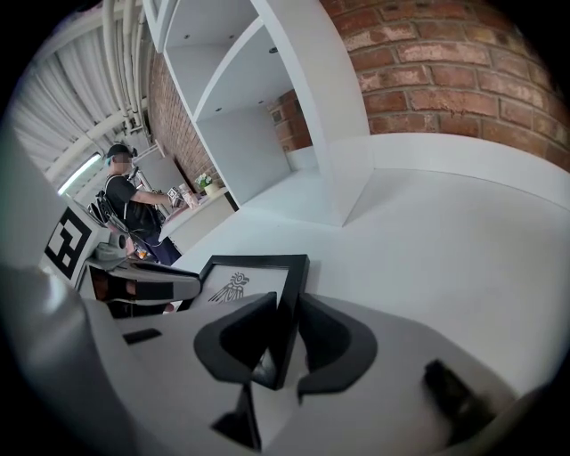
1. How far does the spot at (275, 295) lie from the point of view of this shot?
4.2 in, roughly.
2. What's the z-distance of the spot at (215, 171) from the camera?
I'd say 40.3 in.
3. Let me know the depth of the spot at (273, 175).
15.9 in, roughly.
